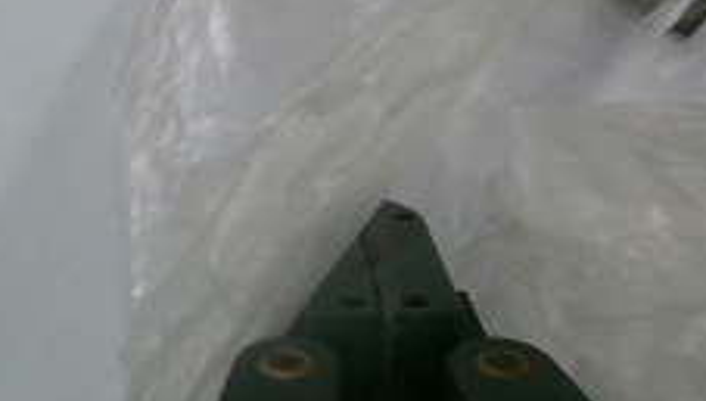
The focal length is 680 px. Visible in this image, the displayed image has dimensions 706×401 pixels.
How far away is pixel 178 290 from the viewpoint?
109 mm

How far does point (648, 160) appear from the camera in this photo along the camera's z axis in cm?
12.4

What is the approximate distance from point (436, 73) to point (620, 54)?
0.04 metres

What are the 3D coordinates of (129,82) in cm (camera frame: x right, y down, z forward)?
(-4.6, -2.4, 13.4)

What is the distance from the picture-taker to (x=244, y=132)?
121mm

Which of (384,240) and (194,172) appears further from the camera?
(194,172)

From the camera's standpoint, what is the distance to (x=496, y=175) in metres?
0.13

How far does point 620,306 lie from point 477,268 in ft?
0.08

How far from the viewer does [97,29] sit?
14.5 centimetres

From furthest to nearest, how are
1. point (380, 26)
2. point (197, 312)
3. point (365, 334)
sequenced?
point (380, 26) → point (197, 312) → point (365, 334)

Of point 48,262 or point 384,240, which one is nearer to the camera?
point 384,240

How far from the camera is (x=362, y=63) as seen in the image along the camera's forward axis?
125mm

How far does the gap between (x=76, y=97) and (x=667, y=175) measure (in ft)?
0.38

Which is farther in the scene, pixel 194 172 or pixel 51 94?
pixel 51 94

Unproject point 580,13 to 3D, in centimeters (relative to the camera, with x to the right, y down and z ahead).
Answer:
(4.2, -3.5, 13.2)

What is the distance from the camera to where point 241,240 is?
110 mm

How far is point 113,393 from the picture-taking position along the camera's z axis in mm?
109

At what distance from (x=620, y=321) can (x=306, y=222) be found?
5.6 centimetres

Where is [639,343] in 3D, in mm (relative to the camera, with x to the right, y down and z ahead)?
(47, 24, 116)

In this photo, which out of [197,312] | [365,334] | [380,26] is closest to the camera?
[365,334]

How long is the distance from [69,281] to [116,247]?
16 millimetres

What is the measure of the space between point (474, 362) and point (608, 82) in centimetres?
8.0

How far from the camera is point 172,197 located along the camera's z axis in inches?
4.62
